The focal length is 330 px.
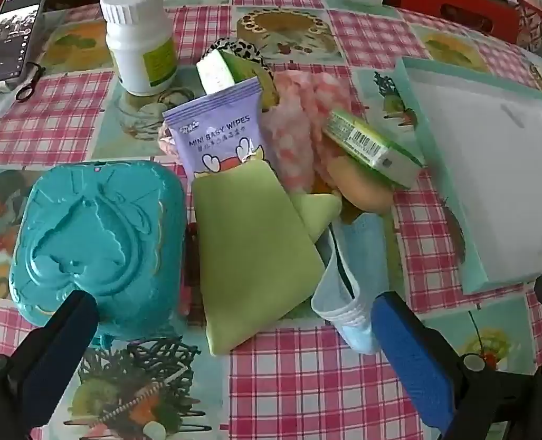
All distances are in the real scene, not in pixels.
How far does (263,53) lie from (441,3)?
1.383 feet

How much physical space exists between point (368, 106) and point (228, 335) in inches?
9.13

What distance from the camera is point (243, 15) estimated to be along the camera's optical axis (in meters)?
0.33

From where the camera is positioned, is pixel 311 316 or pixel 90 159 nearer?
pixel 311 316

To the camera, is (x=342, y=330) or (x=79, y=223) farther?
(x=342, y=330)

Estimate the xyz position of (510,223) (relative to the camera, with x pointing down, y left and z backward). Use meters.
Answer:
(0.007, -0.218, -0.235)

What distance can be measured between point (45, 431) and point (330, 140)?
0.926ft

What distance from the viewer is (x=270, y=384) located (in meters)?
0.17

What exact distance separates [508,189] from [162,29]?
34.3 cm

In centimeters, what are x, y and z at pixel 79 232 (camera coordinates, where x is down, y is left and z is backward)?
(0.6, 7.7, -11.5)

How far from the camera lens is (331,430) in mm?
162

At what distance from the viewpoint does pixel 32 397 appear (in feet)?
0.18

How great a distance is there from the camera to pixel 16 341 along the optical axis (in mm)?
162

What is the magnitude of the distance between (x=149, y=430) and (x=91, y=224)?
129 millimetres

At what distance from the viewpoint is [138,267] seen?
0.379 feet

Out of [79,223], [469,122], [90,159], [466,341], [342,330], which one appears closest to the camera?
[79,223]

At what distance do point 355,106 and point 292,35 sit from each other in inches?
4.92

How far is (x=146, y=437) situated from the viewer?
0.15 metres

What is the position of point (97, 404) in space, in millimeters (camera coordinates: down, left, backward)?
(117, 102, -155)

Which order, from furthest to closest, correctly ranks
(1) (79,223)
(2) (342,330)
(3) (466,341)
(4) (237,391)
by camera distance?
(3) (466,341) > (4) (237,391) > (2) (342,330) > (1) (79,223)

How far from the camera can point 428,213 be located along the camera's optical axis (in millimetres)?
233

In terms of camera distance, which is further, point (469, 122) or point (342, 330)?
point (469, 122)

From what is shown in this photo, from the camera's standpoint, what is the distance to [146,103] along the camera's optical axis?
10.50 inches
